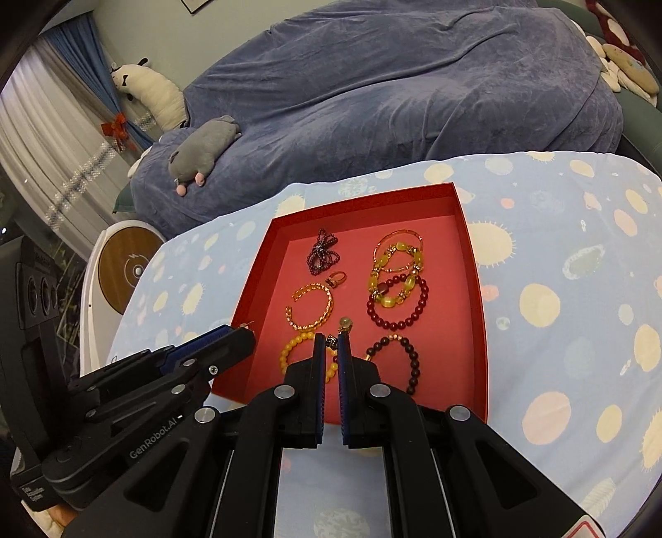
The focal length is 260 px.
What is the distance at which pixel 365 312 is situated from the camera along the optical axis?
26.2cm

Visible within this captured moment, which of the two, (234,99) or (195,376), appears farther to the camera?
(234,99)

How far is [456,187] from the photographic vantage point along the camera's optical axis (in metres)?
0.31

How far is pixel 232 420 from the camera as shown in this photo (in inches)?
2.71

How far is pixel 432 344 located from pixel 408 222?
15.7 cm

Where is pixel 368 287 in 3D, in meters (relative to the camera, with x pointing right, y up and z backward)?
(0.038, -0.010, -0.270)

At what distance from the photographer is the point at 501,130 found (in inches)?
22.45

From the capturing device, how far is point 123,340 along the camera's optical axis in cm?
46.3

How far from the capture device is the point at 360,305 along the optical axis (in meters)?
0.27

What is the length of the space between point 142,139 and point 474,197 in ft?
6.26

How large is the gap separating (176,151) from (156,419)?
1222 millimetres

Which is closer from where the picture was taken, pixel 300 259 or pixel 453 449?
pixel 453 449

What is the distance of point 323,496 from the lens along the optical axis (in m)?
0.17

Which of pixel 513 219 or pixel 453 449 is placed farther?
pixel 513 219

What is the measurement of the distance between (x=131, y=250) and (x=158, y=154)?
0.55m

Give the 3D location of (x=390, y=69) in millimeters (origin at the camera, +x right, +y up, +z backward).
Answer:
(242, 876, -790)

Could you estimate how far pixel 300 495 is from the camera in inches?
6.85
